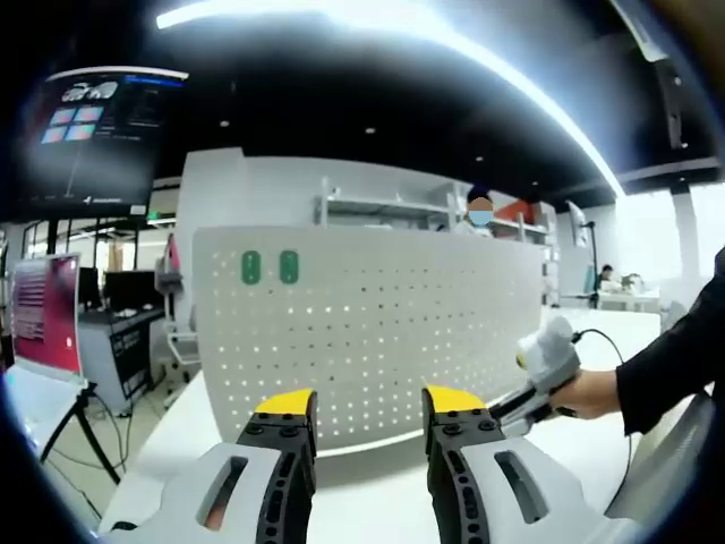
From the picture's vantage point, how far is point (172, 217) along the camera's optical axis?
2.618 metres

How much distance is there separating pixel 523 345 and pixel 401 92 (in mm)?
2423

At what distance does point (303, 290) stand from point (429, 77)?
2.318 metres

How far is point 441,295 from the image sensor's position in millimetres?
384

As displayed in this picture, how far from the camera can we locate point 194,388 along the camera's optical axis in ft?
1.609

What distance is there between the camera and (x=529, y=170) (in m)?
2.924

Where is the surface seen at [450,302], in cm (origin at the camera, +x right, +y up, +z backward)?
(14.3, -4.2, -39.1)

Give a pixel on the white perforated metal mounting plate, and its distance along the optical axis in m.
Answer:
(374,329), 0.348 m

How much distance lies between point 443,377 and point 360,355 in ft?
0.554

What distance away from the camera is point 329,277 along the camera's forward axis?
32.6 centimetres

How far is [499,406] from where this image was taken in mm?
262

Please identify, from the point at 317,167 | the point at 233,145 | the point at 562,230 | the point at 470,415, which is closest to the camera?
the point at 470,415

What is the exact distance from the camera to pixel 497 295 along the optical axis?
43.2cm

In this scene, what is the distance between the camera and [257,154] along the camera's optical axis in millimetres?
2543

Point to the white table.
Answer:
(181, 449)

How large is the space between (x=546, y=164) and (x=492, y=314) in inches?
153.90

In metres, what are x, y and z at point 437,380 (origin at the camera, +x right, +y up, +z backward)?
(0.127, -0.182, -0.388)

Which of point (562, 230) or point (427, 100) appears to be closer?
point (427, 100)

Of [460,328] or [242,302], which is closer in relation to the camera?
[242,302]
